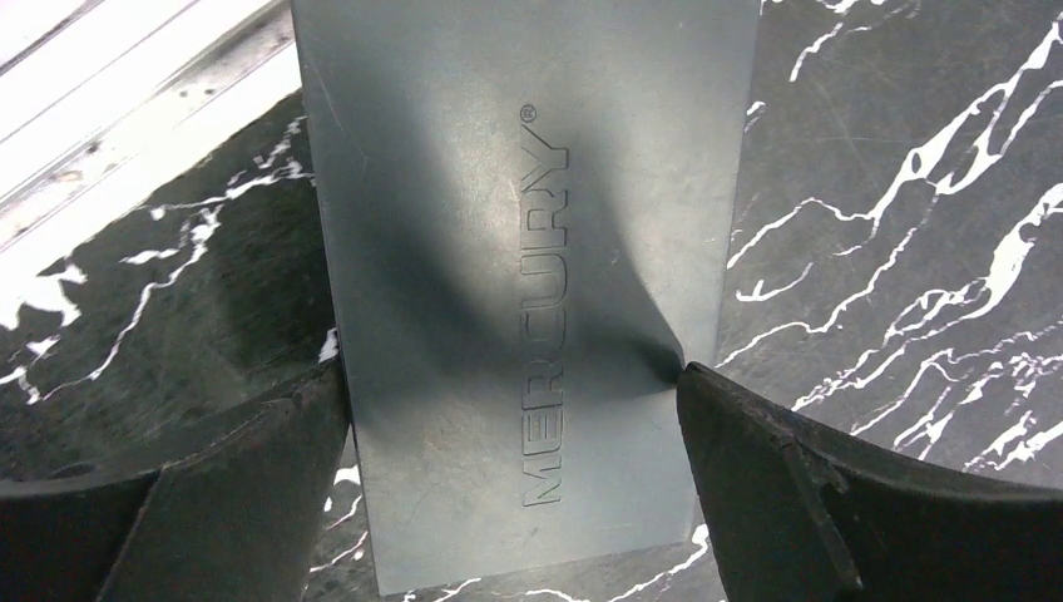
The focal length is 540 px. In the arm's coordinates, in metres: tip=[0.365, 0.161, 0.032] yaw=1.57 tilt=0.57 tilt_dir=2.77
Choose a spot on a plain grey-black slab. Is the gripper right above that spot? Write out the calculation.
Plain grey-black slab: pixel (525, 124)
Where the gripper would land: (513, 370)
Gap right in the image ≈ -0.001 m
Gap up in the image ≈ 0.064 m
Image right, in the arm's axes = (cos(yaw), sin(yaw)) = (cos(1.57), sin(1.57)) = (0.001, 1.000)
Image up, in the arm's axes = (-sin(yaw), cos(yaw)) = (-1.000, 0.001)
Move = gap right × image right + gap up × image up = -0.001 × (0.001, 1.000) + 0.064 × (-1.000, 0.001) = (-0.064, -0.001) m
Target = tip + move = (0.365, 0.161) + (-0.064, -0.001) = (0.301, 0.160) m
Length of the move = √((-0.064)² + (-0.001)²) = 0.064 m
Lined up (within 0.02 m)? 0.064 ≥ 0.02, so no
